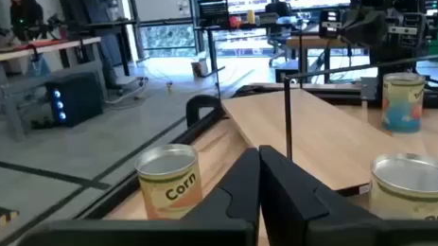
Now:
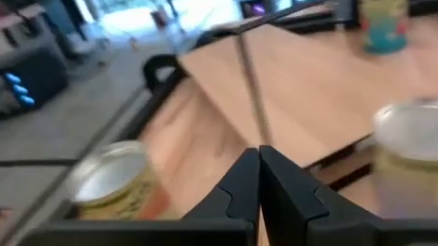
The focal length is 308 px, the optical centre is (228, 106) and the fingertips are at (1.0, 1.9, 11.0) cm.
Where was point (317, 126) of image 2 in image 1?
[333, 170]
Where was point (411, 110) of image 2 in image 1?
[403, 161]
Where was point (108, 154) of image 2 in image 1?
[169, 151]
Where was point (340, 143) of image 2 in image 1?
[348, 183]
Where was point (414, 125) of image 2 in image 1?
[403, 171]
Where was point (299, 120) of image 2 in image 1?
[318, 163]
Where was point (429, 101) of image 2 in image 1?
[418, 157]
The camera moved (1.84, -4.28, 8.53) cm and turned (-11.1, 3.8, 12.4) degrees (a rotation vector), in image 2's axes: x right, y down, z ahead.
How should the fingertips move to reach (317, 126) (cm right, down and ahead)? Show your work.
Same point in image 1: (333, 170)
Lens distortion: small
With the camera's turn undone = (333, 170) rotated by (11.1, -3.8, -12.4) degrees = (314, 88)
Parallax in y = 88 - 126 = -38 px
Pixels from centre = 88 - 106 = -18 px
Depth = (focal length × move down - pixels from centre × move ahead) / parallax = (308 × (-4.28) - (-18) × 8.53) / (-38) = (-1318.24 - (-153.54)) / (-38) = -1164.7 / (-38) = 30.7 cm
Right of the camera = (x - centre x) × depth / focal length = (317 - 228) × 30.7 / 308 = 8.9 cm
Down from the camera = (y - centre y) × depth / focal length = (126 - 106) × 30.7 / 308 = 2.0 cm
Offset = (right, down, depth) - fingertips = (8.9, 2.0, 30.7) - (1.0, 1.9, 11.0) = (7.9, 0.1, 19.7) cm
Would closing now pinch that exact spot? no
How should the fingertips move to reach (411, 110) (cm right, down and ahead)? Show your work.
Same point in image 1: (403, 161)
Lens distortion: small
With the camera's turn undone = (403, 161) rotated by (11.1, -3.8, -12.4) degrees = (377, 65)
Parallax in y = 65 - 110 = -45 px
Pixels from centre = 65 - 106 = -41 px
Depth = (focal length × move down - pixels from centre × move ahead) / parallax = (308 × (-4.28) - (-41) × 8.53) / (-45) = (-1318.24 - (-349.73)) / (-45) = -968.51 / (-45) = 21.5 cm
Right of the camera ≈ 12.9 cm
Down from the camera ≈ 0.3 cm
Offset = (right, down, depth) - fingertips = (12.9, 0.3, 21.5) - (1.0, 1.9, 11.0) = (11.9, -1.6, 10.5) cm
Would closing now pinch that exact spot? no
